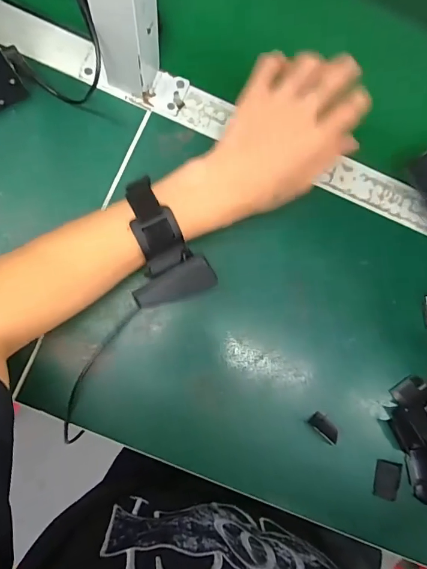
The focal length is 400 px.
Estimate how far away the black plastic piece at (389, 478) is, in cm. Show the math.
Opposite edges: (390, 461), (384, 499)
Physical size ≈ 3.6 cm
Size in the image = √((390 - 384)² + (499 - 461)²) = 38 px
Distance = focal length · physical size / size in the image = 400 · 3.6 / 38 = 37.9 cm
